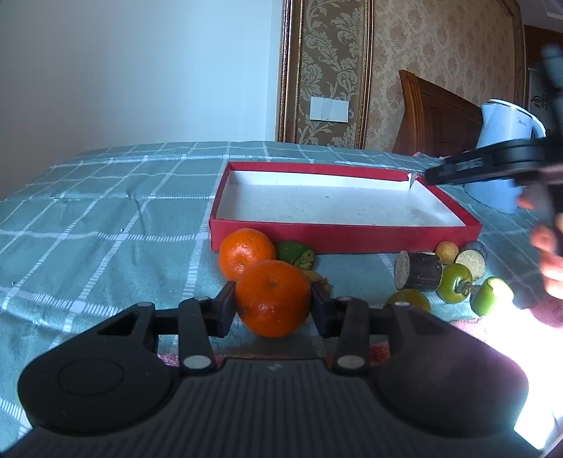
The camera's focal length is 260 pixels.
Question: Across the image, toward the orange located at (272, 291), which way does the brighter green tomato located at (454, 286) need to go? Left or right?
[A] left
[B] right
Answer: [A]

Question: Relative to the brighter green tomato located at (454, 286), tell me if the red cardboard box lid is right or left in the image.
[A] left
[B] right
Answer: [A]

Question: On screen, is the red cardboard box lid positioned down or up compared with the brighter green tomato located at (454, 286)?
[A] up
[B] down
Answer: [A]

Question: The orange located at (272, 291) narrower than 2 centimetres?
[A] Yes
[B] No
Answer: [B]

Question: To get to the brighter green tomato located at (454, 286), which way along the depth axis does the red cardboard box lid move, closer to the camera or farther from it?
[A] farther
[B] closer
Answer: [B]

